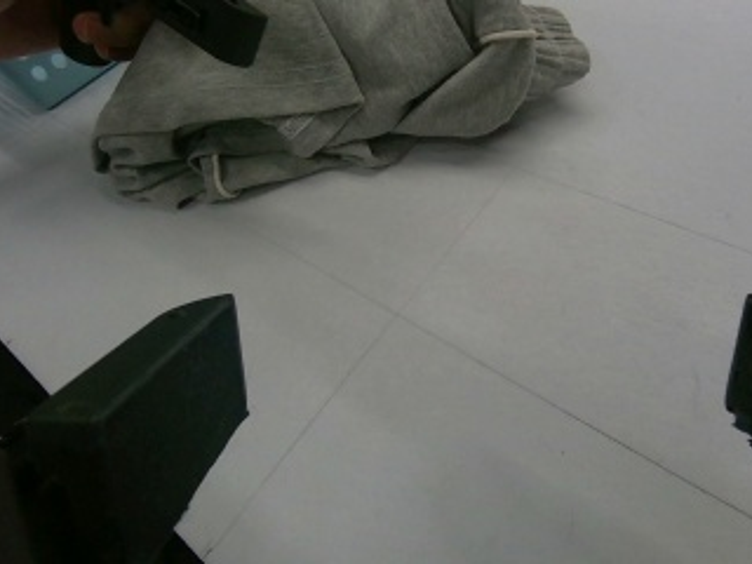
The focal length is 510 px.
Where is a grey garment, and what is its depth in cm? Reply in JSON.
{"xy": [379, 74], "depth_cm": 22.2}
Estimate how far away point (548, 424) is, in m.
0.17
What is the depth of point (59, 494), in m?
0.06
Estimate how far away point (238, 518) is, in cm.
17.5
